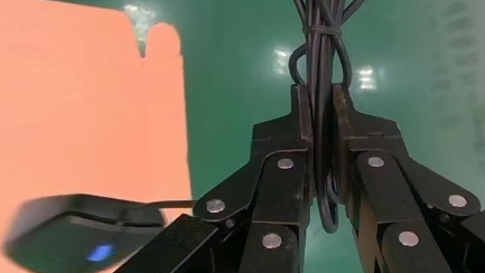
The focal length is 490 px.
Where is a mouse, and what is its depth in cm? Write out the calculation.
Location: (75, 236)
Opposite edges: (98, 196), (98, 272)
Size in the image = 272 - 196 = 76 px
True size ≈ 7.2 cm
Depth = focal length × true size / size in the image = 490 × 7.2 / 76 = 46.4 cm
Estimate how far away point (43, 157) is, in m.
0.446
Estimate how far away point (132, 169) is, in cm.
51.7
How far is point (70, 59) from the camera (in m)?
0.479
